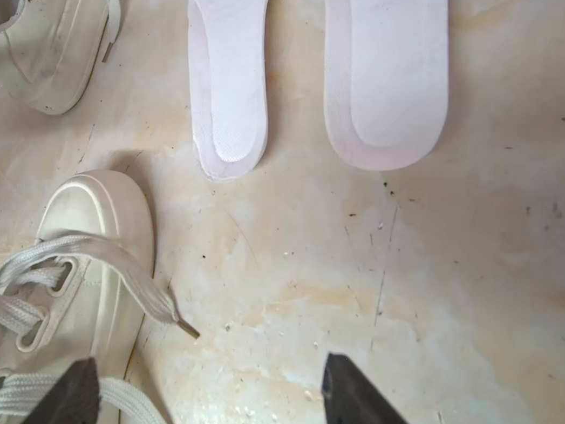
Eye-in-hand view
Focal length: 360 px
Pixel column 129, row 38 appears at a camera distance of 30 centimetres.
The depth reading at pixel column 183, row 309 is 24 centimetres.
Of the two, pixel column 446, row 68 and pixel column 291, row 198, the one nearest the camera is pixel column 446, row 68.
